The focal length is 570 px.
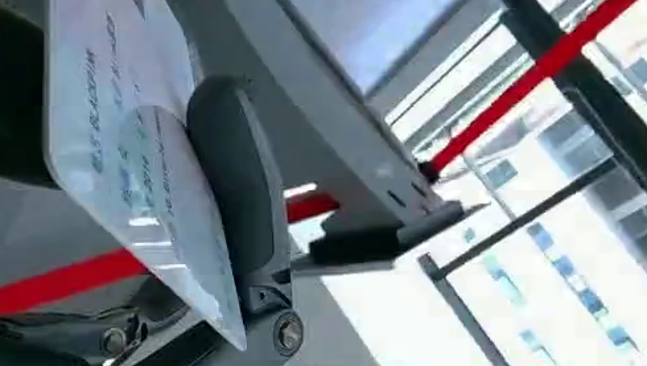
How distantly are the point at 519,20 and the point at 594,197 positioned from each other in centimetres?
108.5

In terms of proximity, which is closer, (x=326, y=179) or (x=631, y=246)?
(x=326, y=179)

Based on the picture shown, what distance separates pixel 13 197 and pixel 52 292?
1.519 metres

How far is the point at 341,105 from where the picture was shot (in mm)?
1370

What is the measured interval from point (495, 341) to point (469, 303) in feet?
0.955

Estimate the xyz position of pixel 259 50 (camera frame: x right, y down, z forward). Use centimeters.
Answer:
(-14.9, -29.5, 130.9)

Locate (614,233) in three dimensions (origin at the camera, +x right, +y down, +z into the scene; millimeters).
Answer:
(1625, 294, 3434)

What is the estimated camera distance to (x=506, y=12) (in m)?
3.389

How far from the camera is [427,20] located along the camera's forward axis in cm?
323.5

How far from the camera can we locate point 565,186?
3538mm

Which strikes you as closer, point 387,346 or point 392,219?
point 392,219

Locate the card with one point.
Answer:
(139, 114)

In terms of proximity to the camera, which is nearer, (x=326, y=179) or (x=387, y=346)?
(x=326, y=179)

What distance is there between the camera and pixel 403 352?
3.112 meters

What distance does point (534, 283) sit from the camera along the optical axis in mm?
3674

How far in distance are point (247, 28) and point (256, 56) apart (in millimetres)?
77

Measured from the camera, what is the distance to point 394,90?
3.604 meters

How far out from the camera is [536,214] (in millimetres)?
3616
